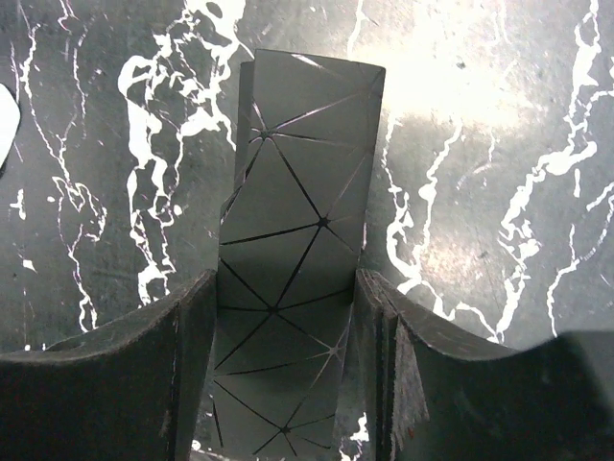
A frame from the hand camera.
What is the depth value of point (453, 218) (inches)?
Maybe 6.9 inches.
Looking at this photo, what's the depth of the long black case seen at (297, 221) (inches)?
5.4 inches from the camera.
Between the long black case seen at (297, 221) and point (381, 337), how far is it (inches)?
Close to 2.1 inches.
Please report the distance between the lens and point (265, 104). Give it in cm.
Somewhere near 12.5 centimeters.
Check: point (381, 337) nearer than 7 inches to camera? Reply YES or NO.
YES
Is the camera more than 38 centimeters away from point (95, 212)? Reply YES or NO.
NO
